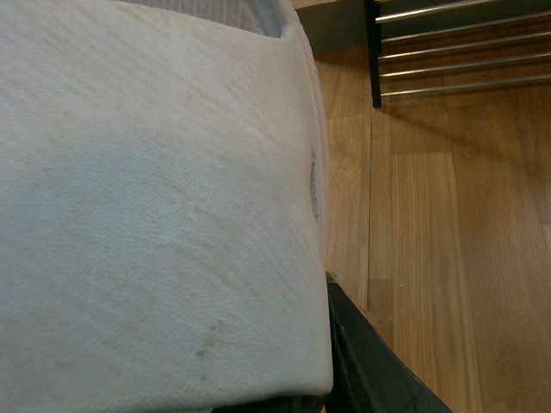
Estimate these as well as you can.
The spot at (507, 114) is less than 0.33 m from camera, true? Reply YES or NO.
NO

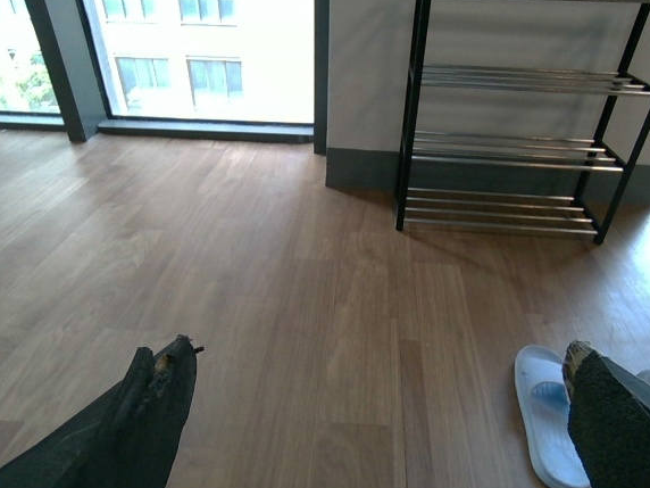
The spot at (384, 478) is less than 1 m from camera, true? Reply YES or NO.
YES

